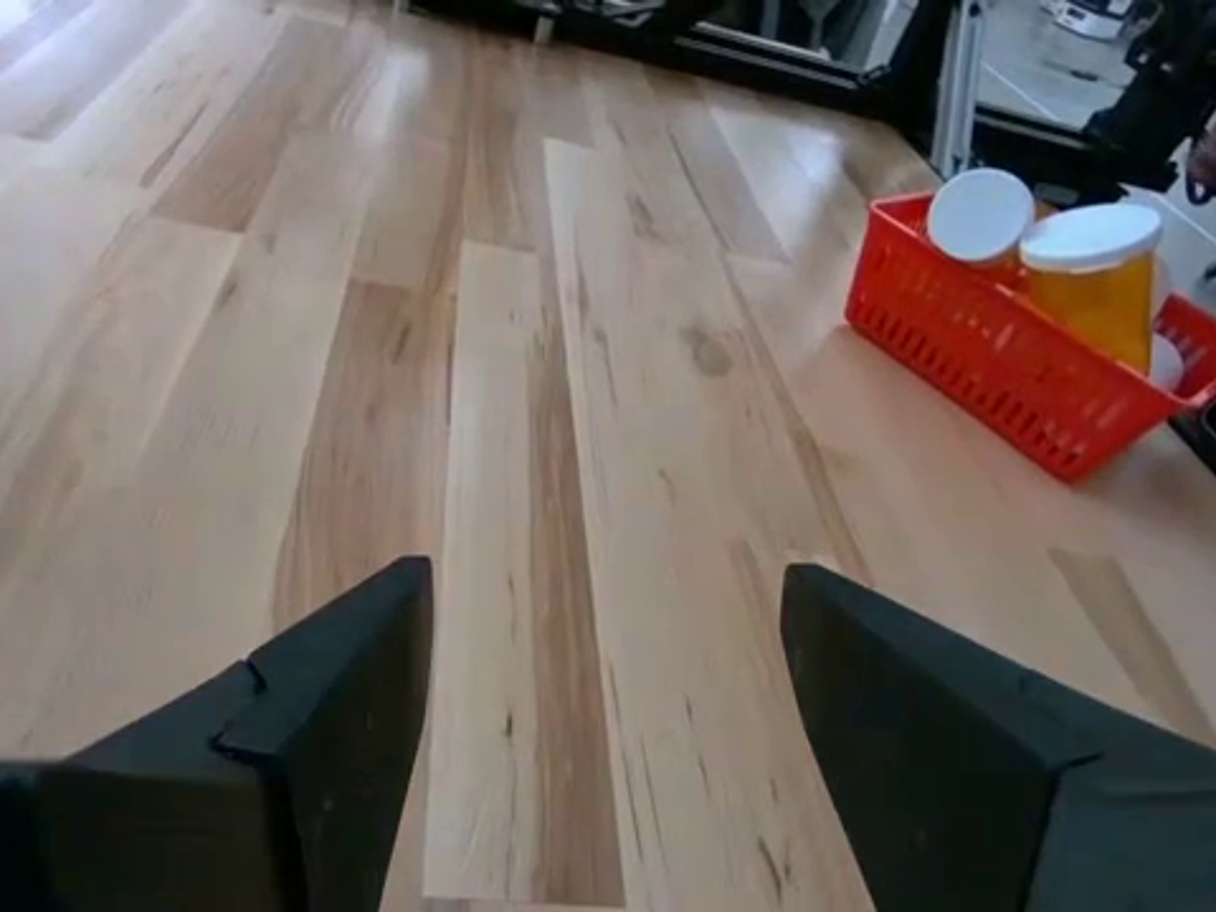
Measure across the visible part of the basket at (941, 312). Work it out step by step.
True size ≈ 13.8 cm
Opposite edges: (855, 281), (1177, 411)
Size in the image = √((1177 − 855)² + (411 − 281)²) = 347 px
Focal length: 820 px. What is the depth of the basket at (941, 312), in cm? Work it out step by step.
Distance from the camera = focal length × true size / size in the image = 820 × 13.8 / 347 = 32.6 cm
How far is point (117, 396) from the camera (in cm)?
25.0
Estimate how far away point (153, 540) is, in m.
0.21
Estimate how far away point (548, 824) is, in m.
0.19
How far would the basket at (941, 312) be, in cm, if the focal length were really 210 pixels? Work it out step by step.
Distance from the camera = focal length × true size / size in the image = 210 × 13.8 / 347 = 8.4 cm
